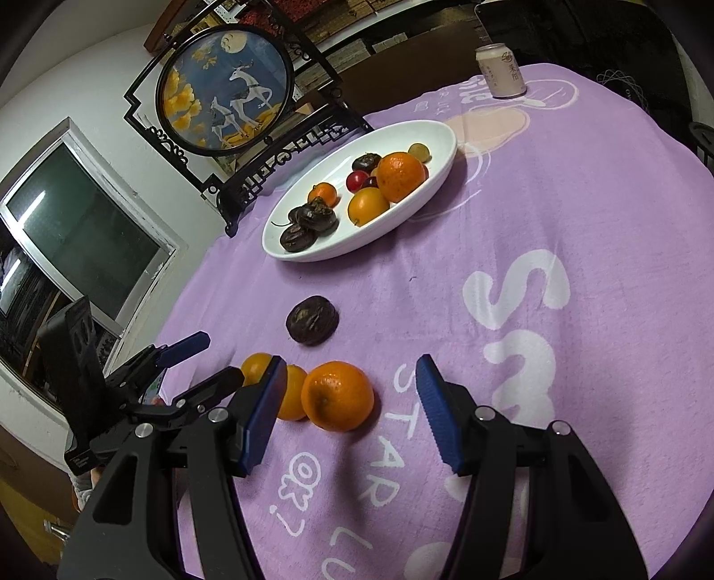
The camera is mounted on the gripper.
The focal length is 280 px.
| distance from camera to the dark fruit at pixel 312,320 (inches) | 7.9 |
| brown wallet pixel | not visible |
| the mandarin at pixel 338,396 depth value (inches) | 5.2 |
